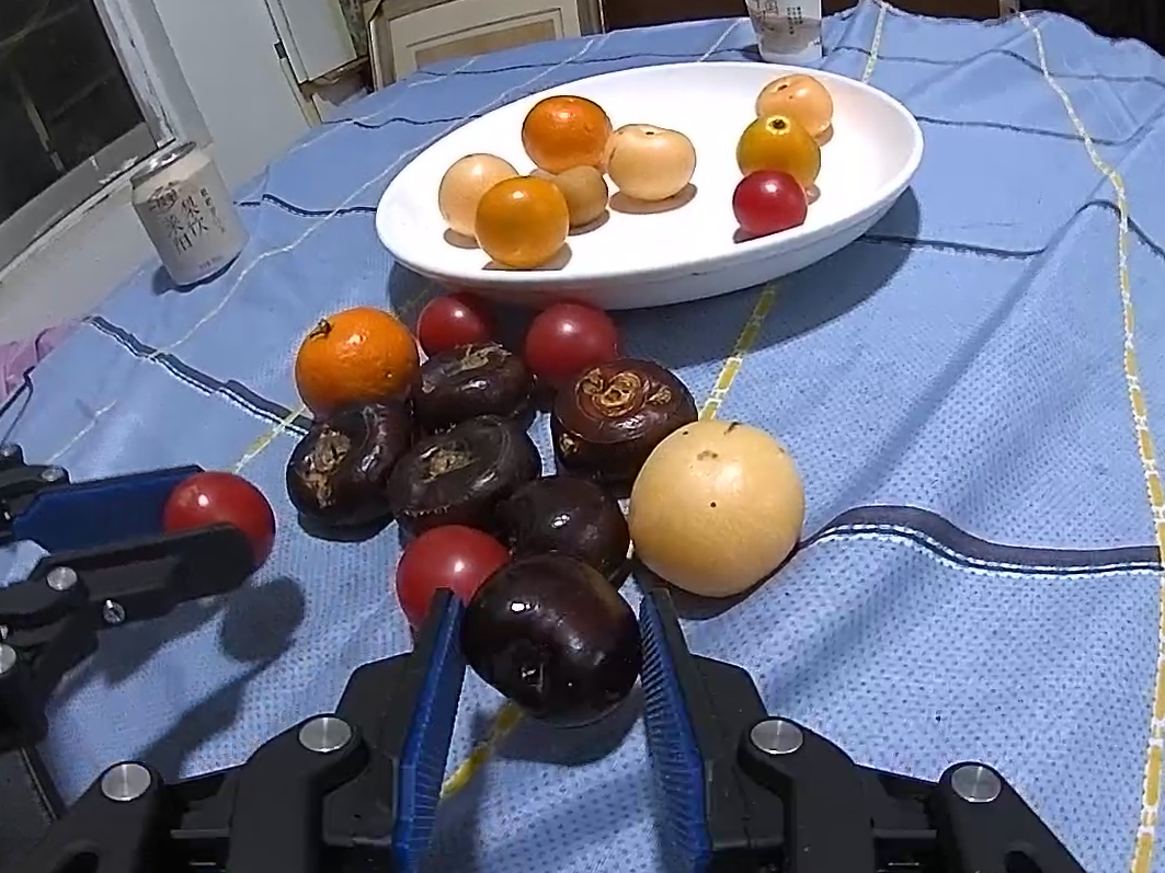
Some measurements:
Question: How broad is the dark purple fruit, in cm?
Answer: 3.2 cm

